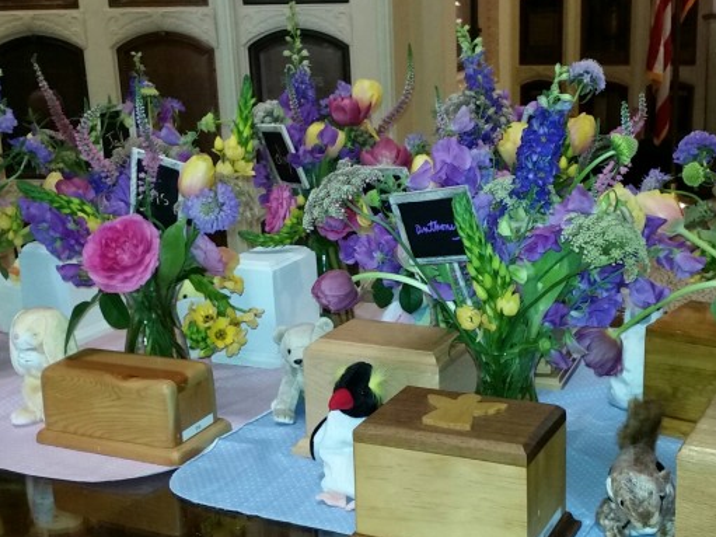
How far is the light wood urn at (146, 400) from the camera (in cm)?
139.1
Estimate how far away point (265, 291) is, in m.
1.742
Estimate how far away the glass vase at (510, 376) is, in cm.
128.4
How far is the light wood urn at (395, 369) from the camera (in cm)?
133.4
